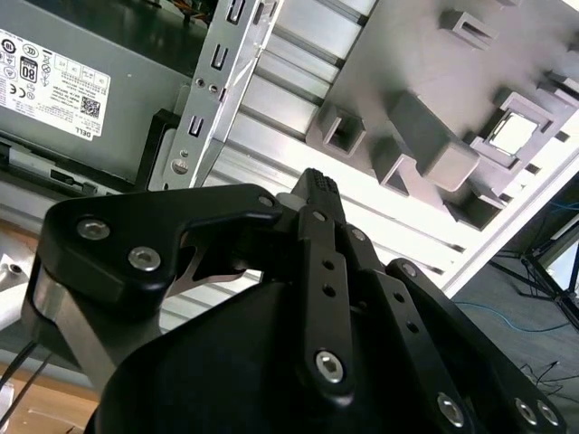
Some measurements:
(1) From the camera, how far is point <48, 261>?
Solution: 7.3 cm
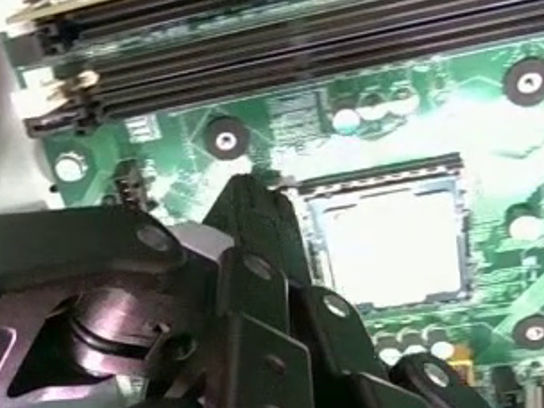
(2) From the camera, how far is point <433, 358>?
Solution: 12.8 cm
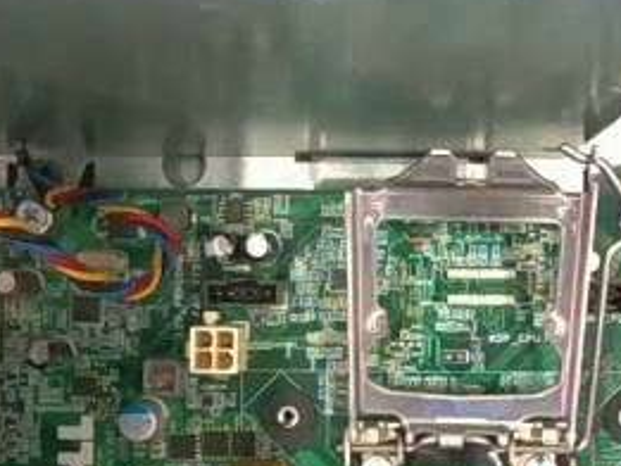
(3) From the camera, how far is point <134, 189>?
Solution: 22.4 cm
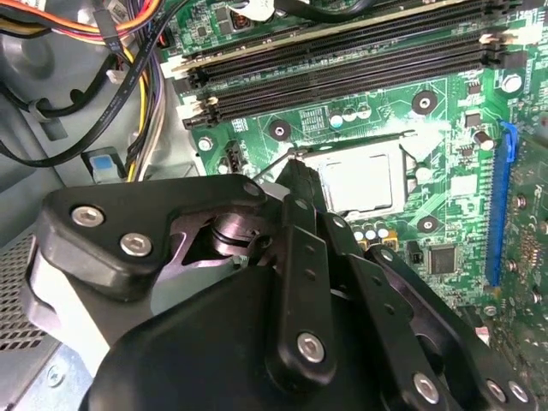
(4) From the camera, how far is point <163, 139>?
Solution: 20.8 cm
